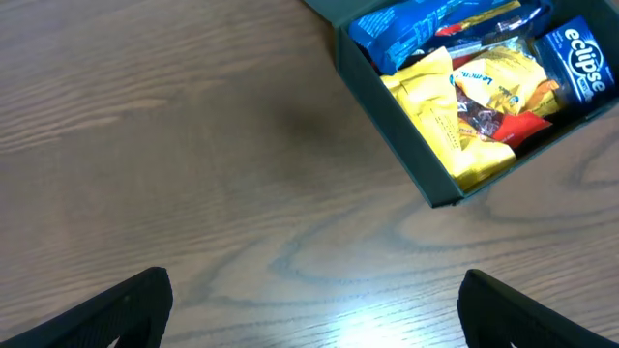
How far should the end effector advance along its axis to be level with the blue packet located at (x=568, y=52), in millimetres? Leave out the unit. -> 218
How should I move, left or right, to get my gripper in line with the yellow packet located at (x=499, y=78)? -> right
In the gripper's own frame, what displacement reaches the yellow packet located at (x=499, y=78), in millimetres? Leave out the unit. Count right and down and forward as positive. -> +161, -29, +205
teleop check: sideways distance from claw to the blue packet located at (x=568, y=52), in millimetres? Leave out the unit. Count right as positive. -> +222
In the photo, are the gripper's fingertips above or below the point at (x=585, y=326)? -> Above
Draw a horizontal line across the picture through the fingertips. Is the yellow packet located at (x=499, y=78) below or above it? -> Above
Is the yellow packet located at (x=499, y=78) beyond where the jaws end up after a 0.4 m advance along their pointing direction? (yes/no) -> No
